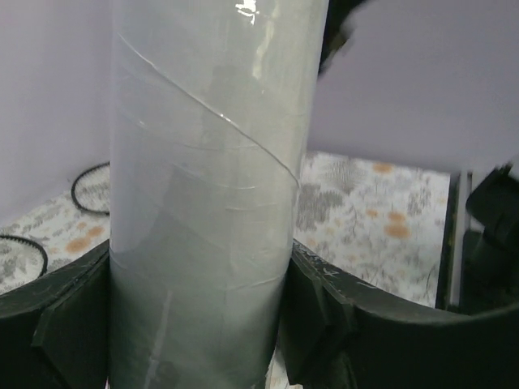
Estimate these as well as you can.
gripper tip distance to the tube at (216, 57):
0.087 m
